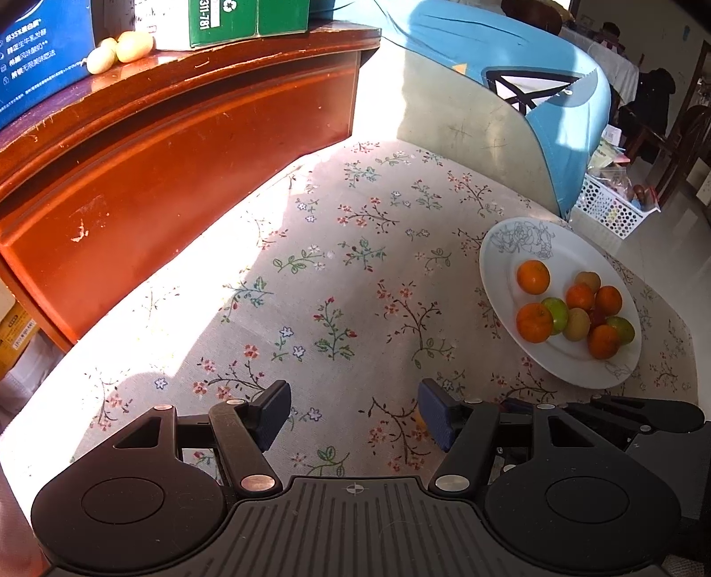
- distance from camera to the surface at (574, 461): 0.059 meters
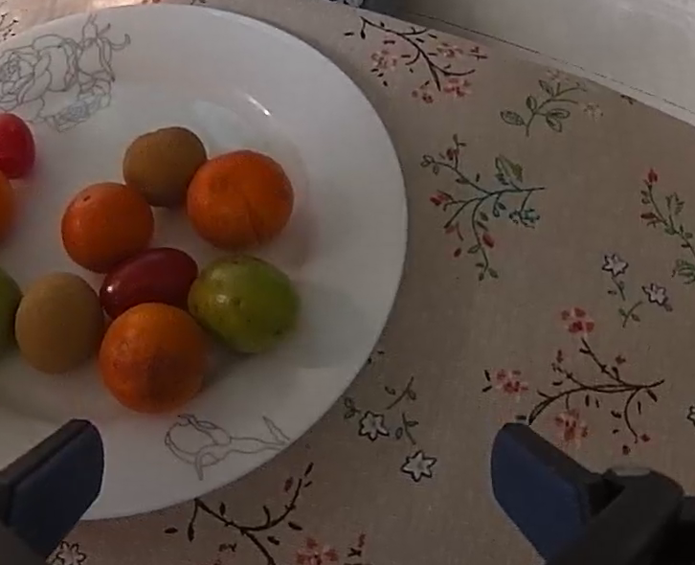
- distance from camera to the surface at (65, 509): 0.105 meters
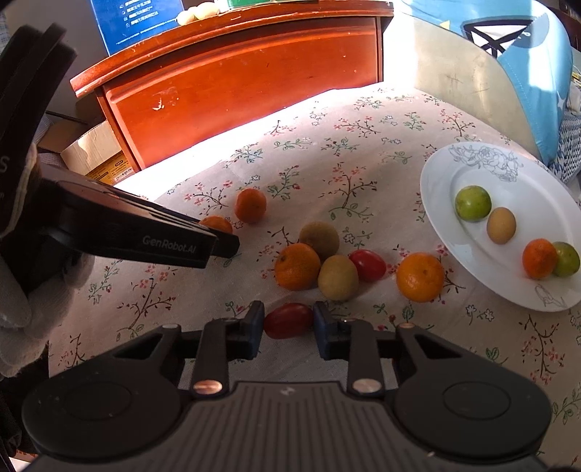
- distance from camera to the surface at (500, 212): 0.163 meters
